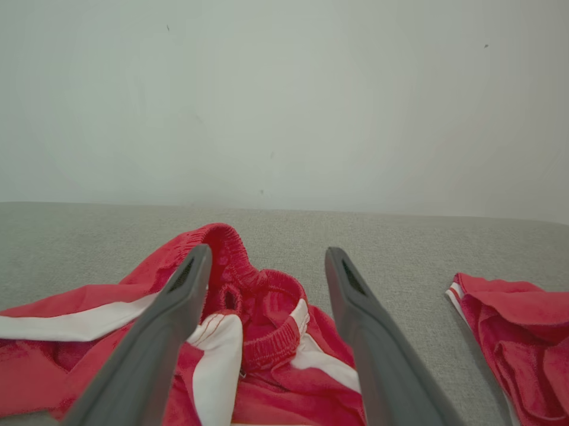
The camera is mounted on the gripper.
A string stretched from the point at (523, 87) to the point at (478, 193) would measure twenty-two centimetres.
The camera's distance to the point at (128, 174) is greater than its distance to the point at (430, 399) by sixty-two centimetres.
The camera depth at the point at (263, 200) is sixty-nine centimetres.
Of the point at (478, 193) and the point at (262, 284), the lower depth value goes to the point at (262, 284).
The point at (128, 174) and the point at (262, 284) are sixty centimetres apart.
The estimated distance from the point at (430, 399) to the point at (263, 200) is sixty-four centimetres.
The point at (523, 87) lies at roughly fifty-two centimetres from the camera.
The point at (129, 112) is at a depth of sixty centimetres.
